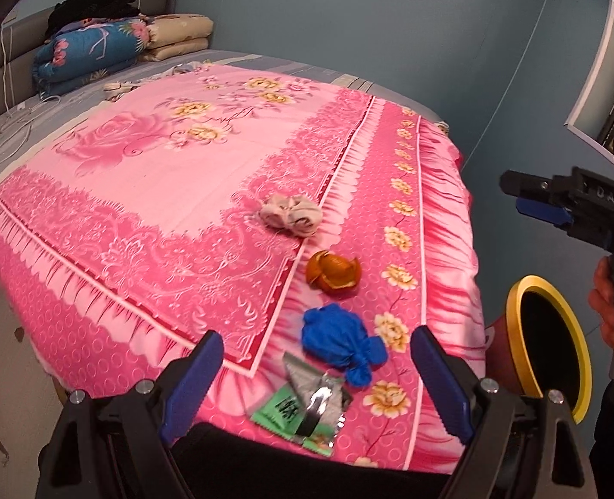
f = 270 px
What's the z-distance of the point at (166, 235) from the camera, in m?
The depth is 0.317m.
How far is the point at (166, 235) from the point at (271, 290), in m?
Around 0.162m, point to point.
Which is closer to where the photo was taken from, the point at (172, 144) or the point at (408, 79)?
The point at (172, 144) is nearer.
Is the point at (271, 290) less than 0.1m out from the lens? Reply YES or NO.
NO
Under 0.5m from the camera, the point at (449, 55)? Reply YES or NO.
NO
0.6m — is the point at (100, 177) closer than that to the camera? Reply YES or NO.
YES
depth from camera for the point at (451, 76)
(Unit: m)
Roughly 1.189m from the viewpoint.
